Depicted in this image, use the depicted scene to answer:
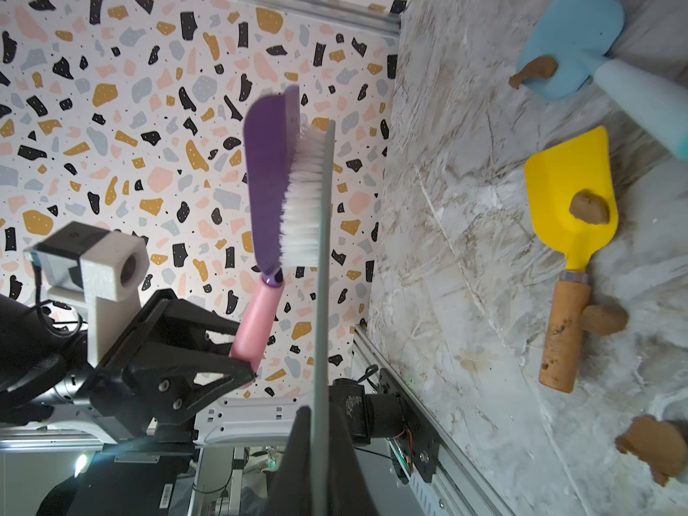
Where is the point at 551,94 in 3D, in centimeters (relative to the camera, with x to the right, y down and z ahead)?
(19.5, -14.5, 29.2)

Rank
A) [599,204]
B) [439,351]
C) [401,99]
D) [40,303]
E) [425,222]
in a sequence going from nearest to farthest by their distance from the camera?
[40,303] → [599,204] → [439,351] → [425,222] → [401,99]

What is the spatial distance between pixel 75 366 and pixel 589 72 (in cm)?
46.9

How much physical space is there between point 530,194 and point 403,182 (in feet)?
1.05

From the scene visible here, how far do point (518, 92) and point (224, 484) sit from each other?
1.04 m

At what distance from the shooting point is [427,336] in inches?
18.27

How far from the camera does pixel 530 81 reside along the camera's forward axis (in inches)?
11.98

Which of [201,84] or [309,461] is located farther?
[201,84]

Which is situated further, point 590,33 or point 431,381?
point 431,381

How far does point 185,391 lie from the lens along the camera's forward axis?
209 millimetres

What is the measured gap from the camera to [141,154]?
649mm

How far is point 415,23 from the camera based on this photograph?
59.8 centimetres

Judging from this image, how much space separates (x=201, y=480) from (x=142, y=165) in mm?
788

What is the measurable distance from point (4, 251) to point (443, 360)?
37.90 inches

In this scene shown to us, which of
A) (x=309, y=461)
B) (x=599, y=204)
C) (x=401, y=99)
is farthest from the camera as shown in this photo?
(x=401, y=99)

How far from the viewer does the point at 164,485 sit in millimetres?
751

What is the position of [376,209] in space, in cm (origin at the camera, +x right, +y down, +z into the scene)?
(8.3, -12.2, 78.9)

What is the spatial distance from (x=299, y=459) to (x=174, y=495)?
0.97 meters

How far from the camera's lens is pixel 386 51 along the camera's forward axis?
74.5cm

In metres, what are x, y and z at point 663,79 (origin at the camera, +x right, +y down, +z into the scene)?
(0.203, -0.107, 0.204)

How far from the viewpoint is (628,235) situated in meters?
0.23

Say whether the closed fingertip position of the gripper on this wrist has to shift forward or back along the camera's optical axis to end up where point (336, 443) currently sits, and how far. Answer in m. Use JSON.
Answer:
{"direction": "back", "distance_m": 0.019}

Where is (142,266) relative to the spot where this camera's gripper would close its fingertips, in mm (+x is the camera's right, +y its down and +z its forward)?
(-128, -45, 88)

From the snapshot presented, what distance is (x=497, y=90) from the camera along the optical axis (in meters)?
0.37

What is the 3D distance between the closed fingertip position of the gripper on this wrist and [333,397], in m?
0.40

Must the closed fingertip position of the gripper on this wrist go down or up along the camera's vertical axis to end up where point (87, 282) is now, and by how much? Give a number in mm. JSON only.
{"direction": "up", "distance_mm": 36}

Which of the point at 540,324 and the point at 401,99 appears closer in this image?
the point at 540,324
